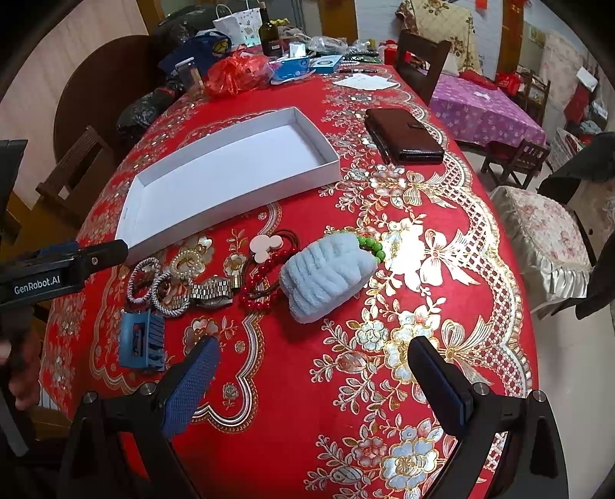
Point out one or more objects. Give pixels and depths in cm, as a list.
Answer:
- white tray (231, 169): 33.1 cm

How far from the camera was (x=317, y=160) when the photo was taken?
0.312 meters

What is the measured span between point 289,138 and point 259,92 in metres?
0.348

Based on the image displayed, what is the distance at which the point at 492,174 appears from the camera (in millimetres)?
1186

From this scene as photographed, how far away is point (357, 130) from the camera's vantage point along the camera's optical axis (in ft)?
1.136

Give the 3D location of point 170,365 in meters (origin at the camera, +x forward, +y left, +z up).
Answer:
(0.205, 0.146, -0.098)

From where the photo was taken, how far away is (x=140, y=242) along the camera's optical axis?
0.247 meters

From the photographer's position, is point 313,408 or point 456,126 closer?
point 313,408

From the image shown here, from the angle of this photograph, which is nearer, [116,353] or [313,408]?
[313,408]

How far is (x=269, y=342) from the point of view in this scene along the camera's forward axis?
0.206 metres

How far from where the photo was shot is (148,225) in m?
0.308

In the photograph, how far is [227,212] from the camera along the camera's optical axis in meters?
0.269

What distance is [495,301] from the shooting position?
0.620 feet

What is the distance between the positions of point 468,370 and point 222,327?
0.238 metres

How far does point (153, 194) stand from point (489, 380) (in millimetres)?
549

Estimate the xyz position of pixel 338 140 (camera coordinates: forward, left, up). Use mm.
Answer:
(336, -46, 213)

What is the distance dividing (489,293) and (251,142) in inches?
16.50

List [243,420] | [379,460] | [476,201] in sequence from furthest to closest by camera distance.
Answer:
[476,201]
[243,420]
[379,460]
